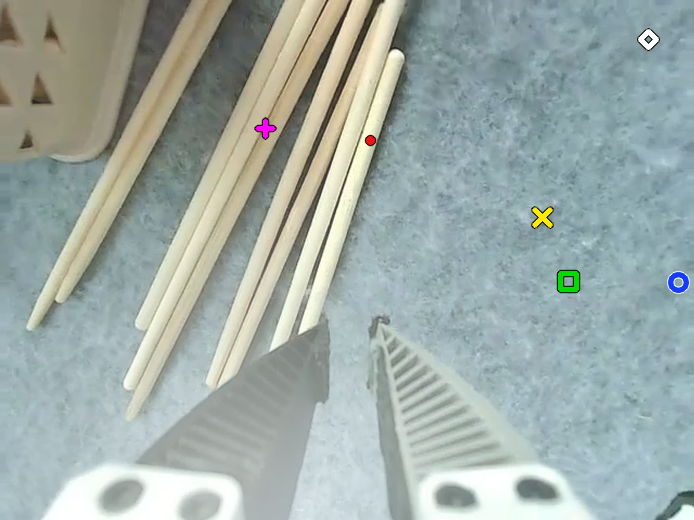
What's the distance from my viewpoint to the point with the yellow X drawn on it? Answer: The estimated depth of the point with the yellow X drawn on it from the camera is 15.5 cm.
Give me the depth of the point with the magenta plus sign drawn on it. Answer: Looking through the camera, the point with the magenta plus sign drawn on it is about 16.1 cm away.
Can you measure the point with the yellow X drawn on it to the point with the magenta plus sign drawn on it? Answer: The distance from the point with the yellow X drawn on it to the point with the magenta plus sign drawn on it is 9.3 cm.
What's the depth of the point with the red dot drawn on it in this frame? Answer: The camera sees the point with the red dot drawn on it at a depth of 15.5 cm.
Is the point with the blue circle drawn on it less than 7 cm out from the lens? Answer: no
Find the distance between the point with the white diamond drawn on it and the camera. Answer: The z-distance from the camera to the point with the white diamond drawn on it is 13.6 cm.
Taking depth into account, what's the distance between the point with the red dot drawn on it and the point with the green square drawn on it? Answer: The 3D distance between the point with the red dot drawn on it and the point with the green square drawn on it comes to 7.9 cm.
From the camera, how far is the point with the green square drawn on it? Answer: Measured from the camera, the point with the green square drawn on it is 16.0 cm away.
